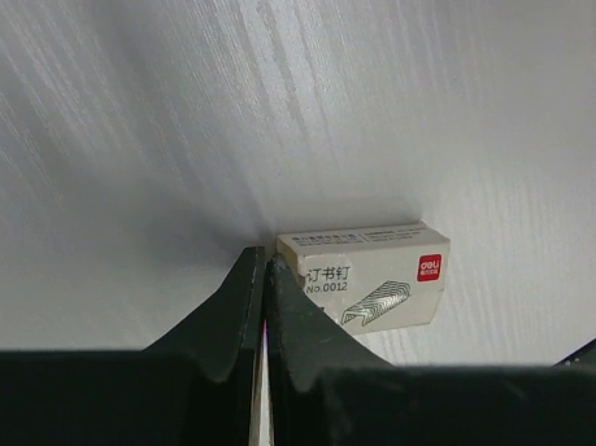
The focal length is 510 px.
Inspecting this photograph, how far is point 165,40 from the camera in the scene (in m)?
0.11

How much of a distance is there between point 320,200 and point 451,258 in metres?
0.06

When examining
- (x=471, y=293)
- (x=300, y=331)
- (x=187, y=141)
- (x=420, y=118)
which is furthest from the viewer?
(x=471, y=293)

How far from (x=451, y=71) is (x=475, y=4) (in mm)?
19

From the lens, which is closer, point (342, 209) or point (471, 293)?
point (342, 209)

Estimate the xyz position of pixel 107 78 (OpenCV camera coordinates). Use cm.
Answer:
(-4.4, -3.3, 11.1)

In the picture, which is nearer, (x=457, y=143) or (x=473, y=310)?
(x=457, y=143)

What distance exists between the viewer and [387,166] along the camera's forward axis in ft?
0.51

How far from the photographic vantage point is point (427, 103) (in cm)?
15.2

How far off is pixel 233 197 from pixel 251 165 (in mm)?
10

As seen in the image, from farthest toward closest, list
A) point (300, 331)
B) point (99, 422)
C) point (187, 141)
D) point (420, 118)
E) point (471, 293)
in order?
point (471, 293)
point (420, 118)
point (187, 141)
point (300, 331)
point (99, 422)

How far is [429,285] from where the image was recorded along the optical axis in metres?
0.16

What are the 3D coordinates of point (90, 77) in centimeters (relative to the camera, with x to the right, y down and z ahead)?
(-4.7, -3.3, 11.0)

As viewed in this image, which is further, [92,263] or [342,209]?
[342,209]

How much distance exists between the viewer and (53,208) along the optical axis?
0.12 m

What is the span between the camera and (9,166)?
0.11 metres

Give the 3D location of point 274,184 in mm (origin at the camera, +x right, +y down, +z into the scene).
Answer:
(-7, -11, 142)

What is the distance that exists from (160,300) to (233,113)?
0.187 ft

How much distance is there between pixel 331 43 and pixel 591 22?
0.306 feet

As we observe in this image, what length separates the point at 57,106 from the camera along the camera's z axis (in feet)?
0.36

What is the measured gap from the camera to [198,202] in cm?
13.5

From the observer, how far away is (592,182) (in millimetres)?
202

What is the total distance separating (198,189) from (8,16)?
0.194 ft
